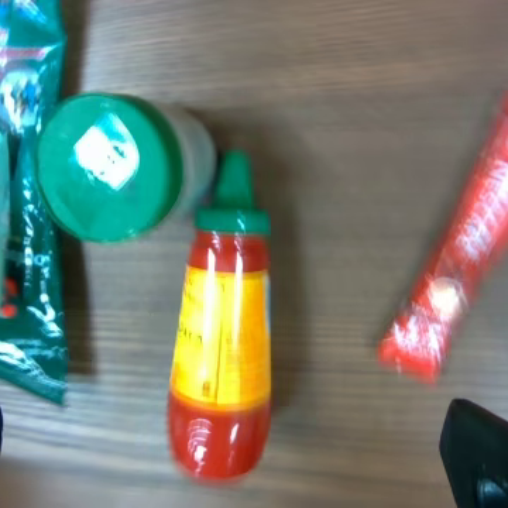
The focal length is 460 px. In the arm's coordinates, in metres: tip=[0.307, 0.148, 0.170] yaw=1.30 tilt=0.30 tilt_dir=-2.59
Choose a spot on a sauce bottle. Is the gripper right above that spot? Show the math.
Sauce bottle: pixel (223, 354)
Going straight down, the gripper lands at: (292, 242)
Offset right in the image ≈ -0.028 m
Offset up in the image ≈ -0.048 m
Image right, in the arm's axes = (cos(yaw), sin(yaw)) = (cos(1.30), sin(1.30)) = (0.267, 0.964)
Image up, in the arm's axes = (-sin(yaw), cos(yaw)) = (-0.964, 0.267)
Move = offset right × image right + offset up × image up = -0.028 × (0.267, 0.964) + (-0.048) × (-0.964, 0.267) = (0.039, -0.040) m
Target = tip + move = (0.307, 0.148) + (0.039, -0.040) = (0.346, 0.108) m
Distance to move = √(0.039² + (-0.040)²) = 0.056 m
Lined up (within 0.02 m)? 0.056 ≥ 0.02, so no
